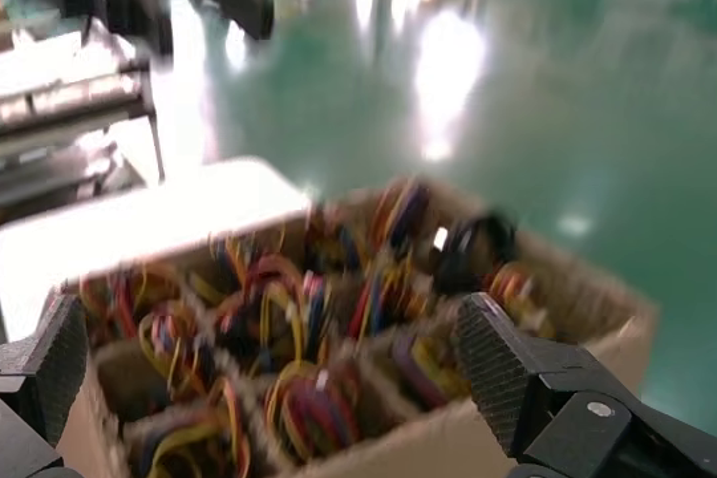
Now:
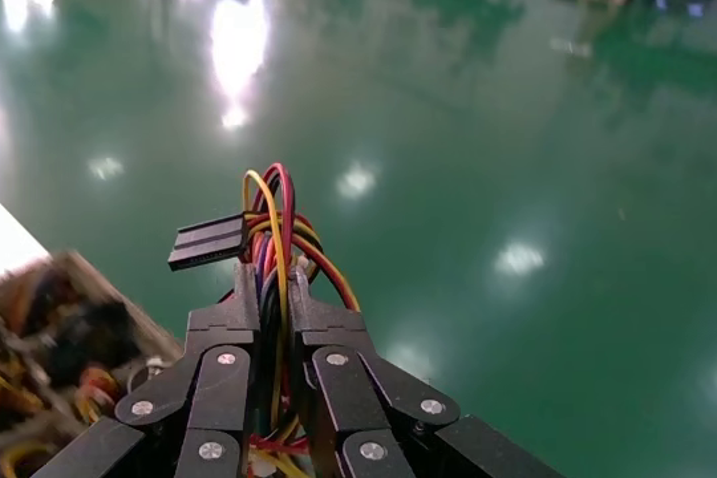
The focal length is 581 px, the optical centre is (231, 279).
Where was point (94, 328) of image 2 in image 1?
[478, 241]
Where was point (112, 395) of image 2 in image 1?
[526, 295]
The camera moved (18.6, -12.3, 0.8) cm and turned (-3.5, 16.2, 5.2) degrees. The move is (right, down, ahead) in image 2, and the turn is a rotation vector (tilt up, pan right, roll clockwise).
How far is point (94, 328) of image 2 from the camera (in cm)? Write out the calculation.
Same point in image 1: (478, 241)
Lens distortion: small
With the camera's turn undone = (478, 241) rotated by (3.5, -16.2, -5.2) degrees = (296, 195)
Shift in x = 296 - 94 = 202 px
Pixels from centre = 296 - 231 = 65 px
Depth = (focal length × move right - pixels from centre × move ahead) / shift = (581 × 18.6 - 65 × 0.8) / 202 = (10806.6 - 52) / 202 = 10754.6 / 202 = 53.2 cm
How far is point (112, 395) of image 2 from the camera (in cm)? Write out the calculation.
Same point in image 1: (526, 295)
Lens distortion: small
With the camera's turn undone = (526, 295) rotated by (3.5, -16.2, -5.2) degrees = (340, 242)
Shift in x = 340 - 112 = 228 px
Pixels from centre = 340 - 231 = 109 px
Depth = (focal length × move right - pixels from centre × move ahead) / shift = (581 × 18.6 - 109 × 0.8) / 228 = (10806.6 - 87.2) / 228 = 10719.4 / 228 = 47.0 cm
